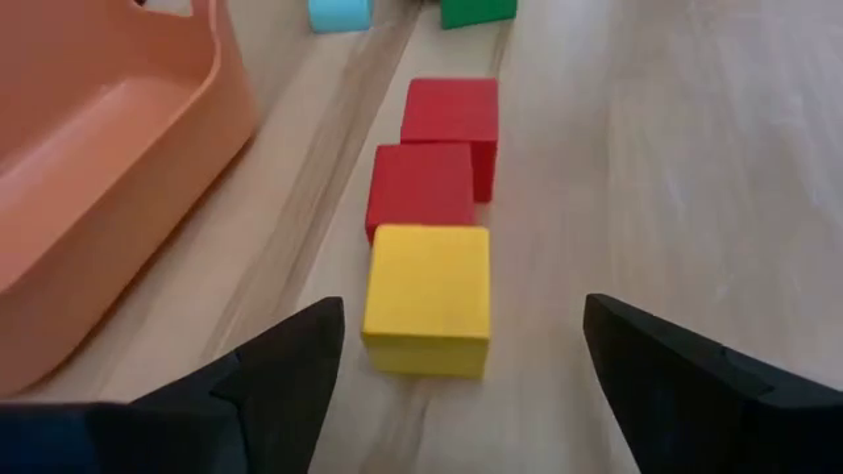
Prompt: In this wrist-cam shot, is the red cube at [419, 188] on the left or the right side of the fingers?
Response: left

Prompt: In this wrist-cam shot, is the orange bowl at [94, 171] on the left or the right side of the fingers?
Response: left

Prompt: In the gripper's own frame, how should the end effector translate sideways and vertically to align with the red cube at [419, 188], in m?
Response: left: 0.012 m / up: 0.026 m

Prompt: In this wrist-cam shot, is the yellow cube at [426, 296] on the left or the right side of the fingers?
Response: left

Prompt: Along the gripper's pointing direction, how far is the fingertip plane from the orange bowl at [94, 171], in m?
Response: about 0.072 m

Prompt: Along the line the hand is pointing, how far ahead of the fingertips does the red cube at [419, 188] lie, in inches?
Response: about 0.8 in

